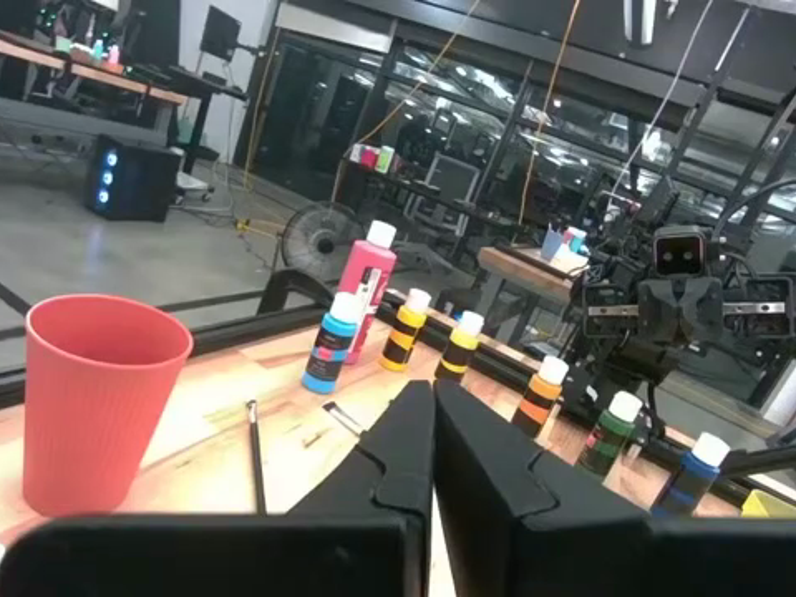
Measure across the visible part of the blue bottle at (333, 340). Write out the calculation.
Real size: about 10.2 cm
Endpoints: (315, 390), (351, 294)
Size in pixels = sqrt((351 - 315)^2 + (390 - 294)^2) = 103 px
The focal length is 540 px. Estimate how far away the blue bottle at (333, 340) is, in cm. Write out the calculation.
Distance = focal length * real size / size in pixels = 540 * 10.2 / 103 = 53.5 cm
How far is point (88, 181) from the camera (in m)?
3.35
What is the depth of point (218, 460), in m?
0.38
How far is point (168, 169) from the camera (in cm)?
349.4
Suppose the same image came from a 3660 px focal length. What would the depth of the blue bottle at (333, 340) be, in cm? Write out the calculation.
Distance = focal length * real size / size in pixels = 3660 * 10.2 / 103 = 362.4 cm
